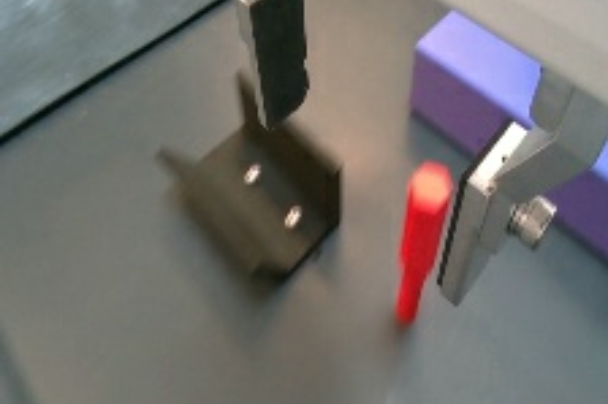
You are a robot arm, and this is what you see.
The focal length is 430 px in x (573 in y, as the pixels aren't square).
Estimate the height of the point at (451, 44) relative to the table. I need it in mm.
53 millimeters
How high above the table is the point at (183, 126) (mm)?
0 millimeters
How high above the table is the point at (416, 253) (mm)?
69 millimeters
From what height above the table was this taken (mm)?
269 millimeters
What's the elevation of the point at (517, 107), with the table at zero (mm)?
53 millimeters
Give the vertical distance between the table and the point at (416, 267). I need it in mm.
59 millimeters
